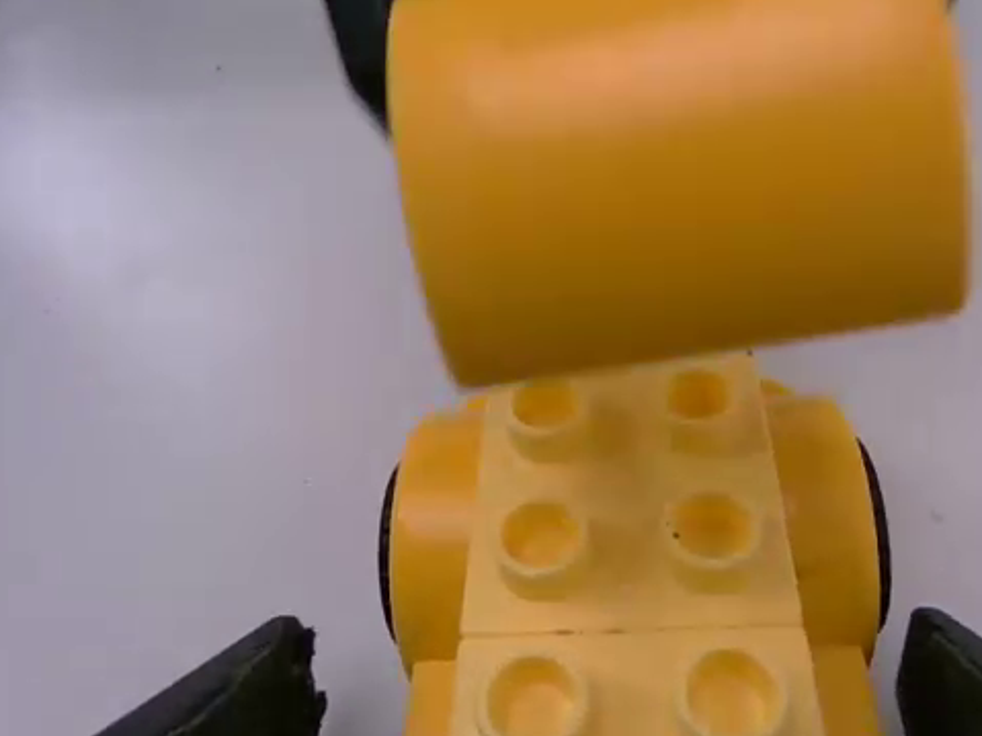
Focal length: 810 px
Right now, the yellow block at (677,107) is 7.1cm from the gripper tips.
